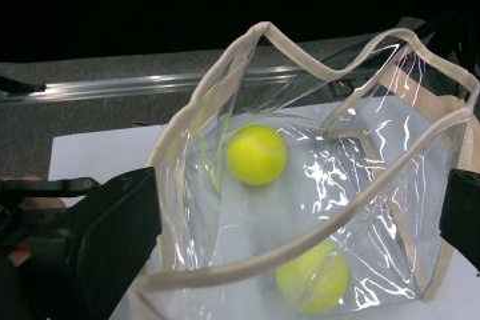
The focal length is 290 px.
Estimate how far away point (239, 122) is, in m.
0.38
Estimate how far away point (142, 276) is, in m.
0.09
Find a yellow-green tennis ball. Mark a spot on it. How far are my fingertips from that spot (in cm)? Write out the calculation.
Where the fingertips would meet: at (298, 176), depth: about 11.2 cm
Yellow-green tennis ball: at (255, 144), depth: about 30.8 cm
Ahead = object depth - fingertip depth = 30.8 - 11.2 = 19.6 cm
Right of the fingertips: about -3.0 cm
Down from the fingertips: about -2.2 cm
Total distance = sqrt(ahead^2 + right^2 + down^2) = sqrt(19.6^2 + (-3.0)^2 + (-2.2)^2) = 19.9 cm
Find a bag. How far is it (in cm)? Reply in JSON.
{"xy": [302, 159], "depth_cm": 36.9}
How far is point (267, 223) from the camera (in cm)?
32.6
